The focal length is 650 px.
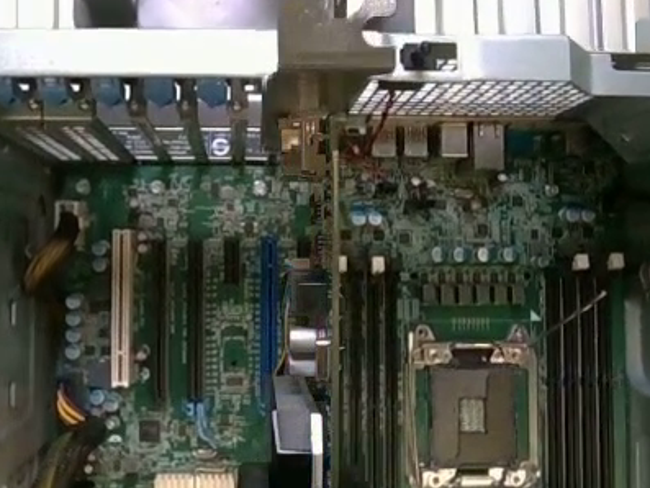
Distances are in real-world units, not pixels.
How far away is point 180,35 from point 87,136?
93 millimetres

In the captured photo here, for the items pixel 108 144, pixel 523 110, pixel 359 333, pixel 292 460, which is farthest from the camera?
pixel 359 333

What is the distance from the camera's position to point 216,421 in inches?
13.97

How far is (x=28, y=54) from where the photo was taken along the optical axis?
206 millimetres

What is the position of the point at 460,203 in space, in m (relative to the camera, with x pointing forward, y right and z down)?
(0.383, 0.077, -0.023)

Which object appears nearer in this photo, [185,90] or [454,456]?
[185,90]

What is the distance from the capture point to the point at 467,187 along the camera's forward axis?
384 millimetres

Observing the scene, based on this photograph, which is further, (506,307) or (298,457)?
(506,307)

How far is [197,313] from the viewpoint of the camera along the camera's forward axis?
34.9cm

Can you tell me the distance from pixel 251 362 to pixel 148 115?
0.529ft

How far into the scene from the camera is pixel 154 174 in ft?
1.183

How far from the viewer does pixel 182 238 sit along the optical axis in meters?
0.360

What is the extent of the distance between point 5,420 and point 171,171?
158 mm

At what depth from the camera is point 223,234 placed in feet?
1.193

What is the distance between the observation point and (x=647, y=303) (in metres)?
0.380

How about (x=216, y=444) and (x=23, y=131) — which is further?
(x=216, y=444)

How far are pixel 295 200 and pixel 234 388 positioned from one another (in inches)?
4.40

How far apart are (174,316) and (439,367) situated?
15.2 centimetres

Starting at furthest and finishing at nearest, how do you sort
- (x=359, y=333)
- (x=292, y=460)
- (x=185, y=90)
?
(x=359, y=333) > (x=185, y=90) > (x=292, y=460)

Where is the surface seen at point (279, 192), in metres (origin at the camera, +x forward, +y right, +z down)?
(0.370, -0.027, -0.030)

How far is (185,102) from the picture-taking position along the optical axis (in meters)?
0.253

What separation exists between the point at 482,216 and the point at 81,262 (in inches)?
9.09

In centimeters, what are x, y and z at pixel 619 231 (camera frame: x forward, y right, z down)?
(39.3, 17.0, -0.7)
